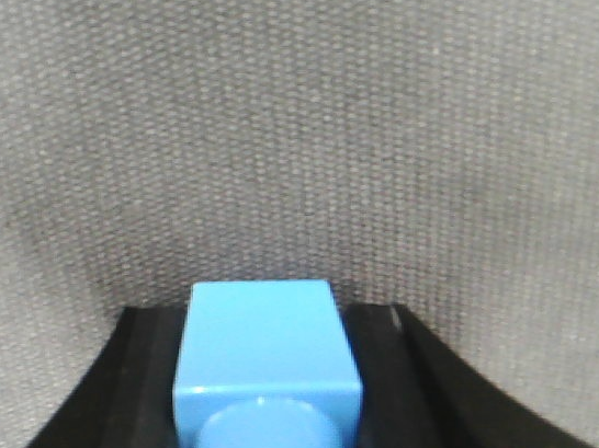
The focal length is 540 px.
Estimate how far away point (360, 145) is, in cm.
10.9
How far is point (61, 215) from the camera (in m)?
0.113
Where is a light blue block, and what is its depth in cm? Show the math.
Location: (268, 379)
Edge pixels: (176, 380), (360, 380)
Size in pixels = 360 - 176 = 184 px
Actual size ≈ 2.8 cm
Distance from the camera = focal length * actual size / size in pixels = 540 * 2.8 / 184 = 8.2 cm
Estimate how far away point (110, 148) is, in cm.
10.8
